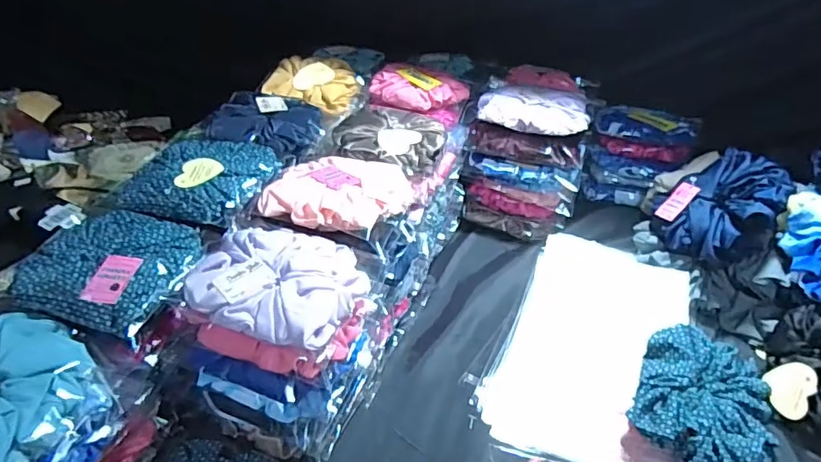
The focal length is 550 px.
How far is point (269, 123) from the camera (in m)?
0.603
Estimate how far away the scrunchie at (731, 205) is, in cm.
57.3
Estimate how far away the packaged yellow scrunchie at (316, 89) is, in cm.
70.5
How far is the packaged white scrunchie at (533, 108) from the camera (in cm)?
64.2
